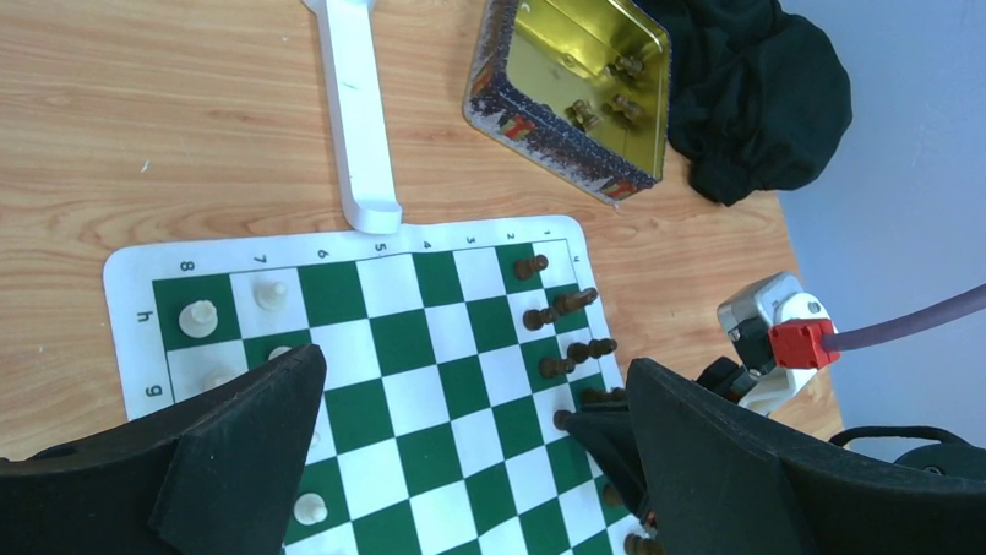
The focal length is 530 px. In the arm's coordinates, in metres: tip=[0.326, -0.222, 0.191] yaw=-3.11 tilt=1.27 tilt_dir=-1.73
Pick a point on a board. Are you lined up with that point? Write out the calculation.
Board: pixel (457, 487)
Where the gripper would land if lowered vertically: (305, 420)
Gap right in the image ≈ 0.100 m
Gap up in the image ≈ -0.032 m
Image right, in the arm's axes = (cos(yaw), sin(yaw)) = (cos(-3.11), sin(-3.11)) = (-1.000, -0.032)
Image up, in the arm's axes = (-sin(yaw), cos(yaw)) = (0.032, -1.000)
Move = gap right × image right + gap up × image up = 0.100 × (-1.000, -0.032) + (-0.032) × (0.032, -1.000) = (-0.101, 0.029) m
Target = tip + move = (0.326, -0.222) + (-0.101, 0.029) = (0.225, -0.193) m
Length of the move = √((-0.101)² + 0.029²) = 0.105 m
Lined up (within 0.02 m)? 0.105 ≥ 0.02, so no
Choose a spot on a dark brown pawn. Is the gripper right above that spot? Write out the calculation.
Dark brown pawn: pixel (529, 266)
Where the gripper would land if lowered vertically: (305, 420)
Gap right in the image ≈ 0.143 m
Gap up in the image ≈ 0.121 m
Image right, in the arm's axes = (cos(yaw), sin(yaw)) = (cos(-3.11), sin(-3.11)) = (-1.000, -0.032)
Image up, in the arm's axes = (-sin(yaw), cos(yaw)) = (0.032, -1.000)
Move = gap right × image right + gap up × image up = 0.143 × (-1.000, -0.032) + 0.121 × (0.032, -1.000) = (-0.139, -0.126) m
Target = tip + move = (0.326, -0.222) + (-0.139, -0.126) = (0.187, -0.348) m
Length of the move = √((-0.139)² + (-0.126)²) = 0.188 m
Lined up (within 0.02 m)? 0.188 ≥ 0.02, so no
